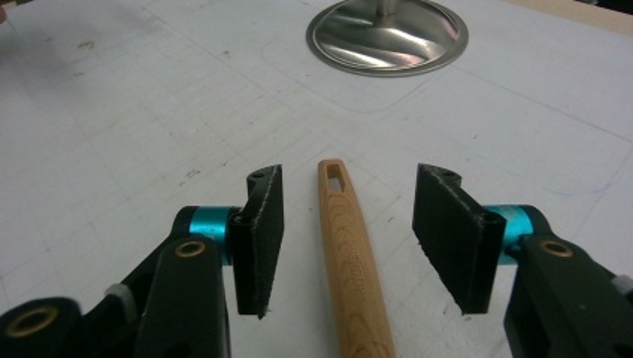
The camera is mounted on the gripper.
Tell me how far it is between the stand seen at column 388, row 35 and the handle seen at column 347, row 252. It's about 210 mm.
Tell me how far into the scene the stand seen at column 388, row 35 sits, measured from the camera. About 280 mm from the camera.
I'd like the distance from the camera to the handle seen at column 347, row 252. Close to 153 mm.
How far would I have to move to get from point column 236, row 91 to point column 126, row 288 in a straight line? About 218 mm.
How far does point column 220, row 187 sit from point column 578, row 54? Just about 301 mm.
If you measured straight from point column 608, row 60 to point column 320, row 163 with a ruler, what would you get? Looks like 250 mm.
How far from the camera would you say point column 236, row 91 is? 262 mm or so.
